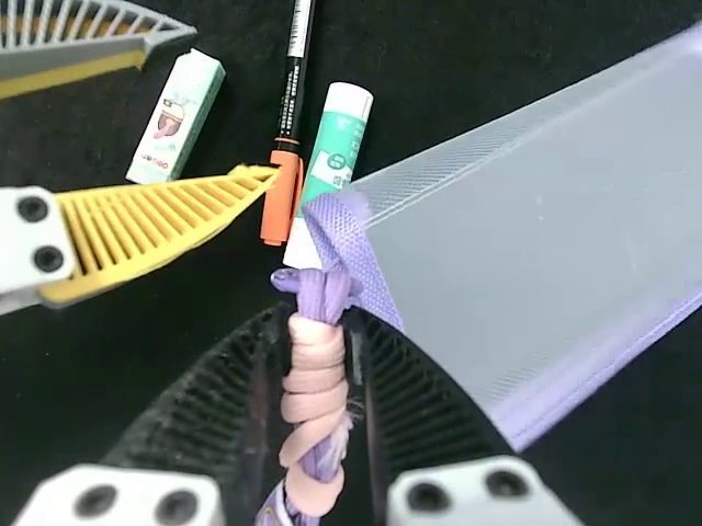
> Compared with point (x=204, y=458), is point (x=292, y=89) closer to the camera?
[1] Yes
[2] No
2
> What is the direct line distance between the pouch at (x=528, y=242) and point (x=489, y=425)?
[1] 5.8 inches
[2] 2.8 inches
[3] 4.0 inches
1
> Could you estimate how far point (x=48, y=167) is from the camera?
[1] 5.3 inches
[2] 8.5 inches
2
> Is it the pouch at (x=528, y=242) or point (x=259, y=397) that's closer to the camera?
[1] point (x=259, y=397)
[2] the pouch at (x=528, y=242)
1
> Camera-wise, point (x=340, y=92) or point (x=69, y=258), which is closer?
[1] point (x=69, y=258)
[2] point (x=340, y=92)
1
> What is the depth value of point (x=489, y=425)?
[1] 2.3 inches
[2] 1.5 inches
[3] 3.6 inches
3
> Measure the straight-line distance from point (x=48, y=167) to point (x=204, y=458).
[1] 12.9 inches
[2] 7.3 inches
2
